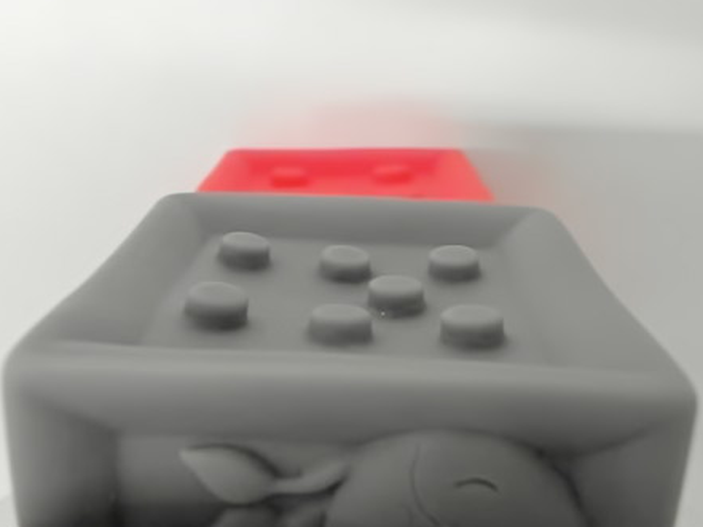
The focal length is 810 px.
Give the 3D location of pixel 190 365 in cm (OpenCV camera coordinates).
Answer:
(-1.4, 0.9, 6.9)

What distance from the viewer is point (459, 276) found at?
9.2 centimetres

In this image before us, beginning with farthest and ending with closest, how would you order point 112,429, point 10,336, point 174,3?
point 10,336 > point 174,3 > point 112,429

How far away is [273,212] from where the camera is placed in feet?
0.341

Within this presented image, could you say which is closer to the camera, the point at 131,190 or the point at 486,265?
the point at 486,265

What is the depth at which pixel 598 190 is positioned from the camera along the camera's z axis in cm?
18.2

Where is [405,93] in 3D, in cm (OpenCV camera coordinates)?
(1.2, -3.7, 17.6)

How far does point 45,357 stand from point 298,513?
0.084 ft

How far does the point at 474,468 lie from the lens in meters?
0.069

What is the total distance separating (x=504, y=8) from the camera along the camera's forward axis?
170mm

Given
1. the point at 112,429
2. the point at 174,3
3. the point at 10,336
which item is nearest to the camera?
the point at 112,429

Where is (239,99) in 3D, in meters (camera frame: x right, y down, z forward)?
(-0.025, -0.036, 0.177)

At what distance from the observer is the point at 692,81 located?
0.174 meters

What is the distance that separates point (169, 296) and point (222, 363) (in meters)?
0.018

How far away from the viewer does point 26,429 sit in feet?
0.230

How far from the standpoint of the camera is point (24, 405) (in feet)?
0.226

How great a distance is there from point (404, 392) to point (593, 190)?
0.417 feet

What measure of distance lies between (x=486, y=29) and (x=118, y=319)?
0.394 feet

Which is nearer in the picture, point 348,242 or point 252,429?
point 252,429

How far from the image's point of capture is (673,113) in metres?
0.176

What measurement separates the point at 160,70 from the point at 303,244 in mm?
92
